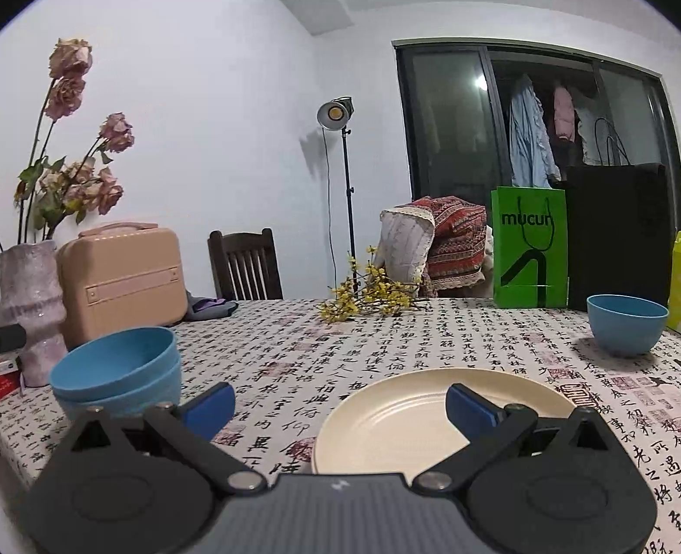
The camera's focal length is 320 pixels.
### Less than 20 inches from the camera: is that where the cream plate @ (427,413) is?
yes

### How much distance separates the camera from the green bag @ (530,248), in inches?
25.5 inches

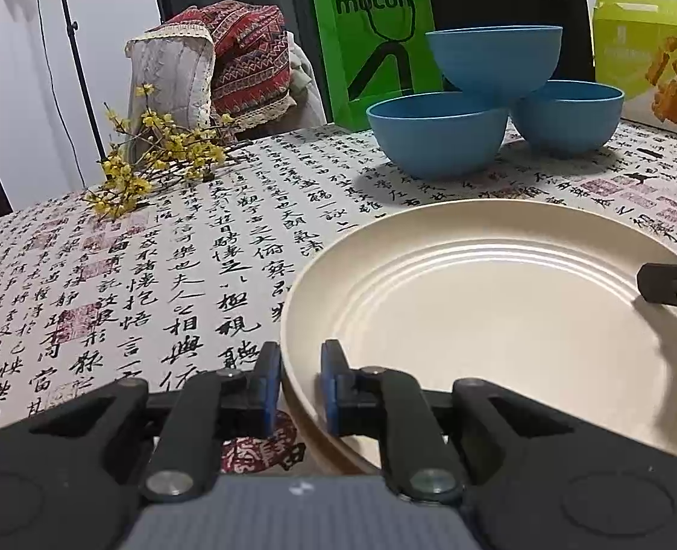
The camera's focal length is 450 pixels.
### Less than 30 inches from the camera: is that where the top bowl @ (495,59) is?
yes

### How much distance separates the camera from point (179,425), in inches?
2.9 inches

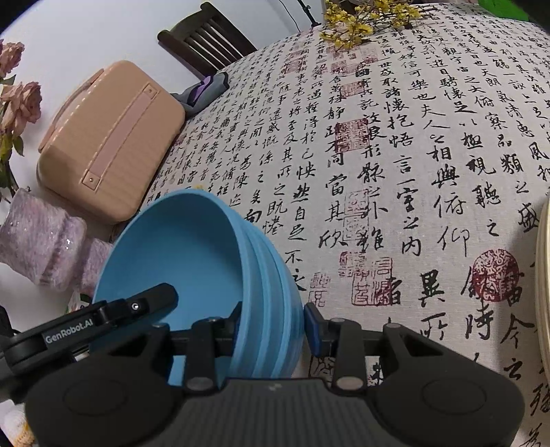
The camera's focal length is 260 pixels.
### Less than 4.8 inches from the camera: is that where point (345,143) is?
no

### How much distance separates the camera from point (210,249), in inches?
6.9 inches

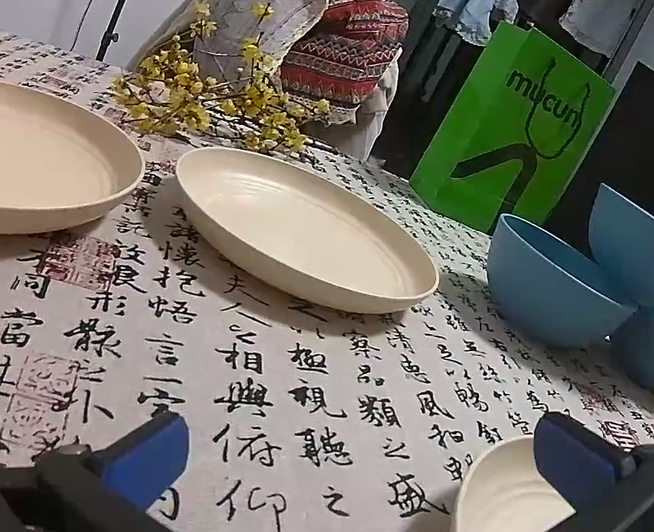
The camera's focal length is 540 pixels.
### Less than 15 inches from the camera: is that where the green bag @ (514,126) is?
no

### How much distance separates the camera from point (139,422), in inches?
7.5 inches

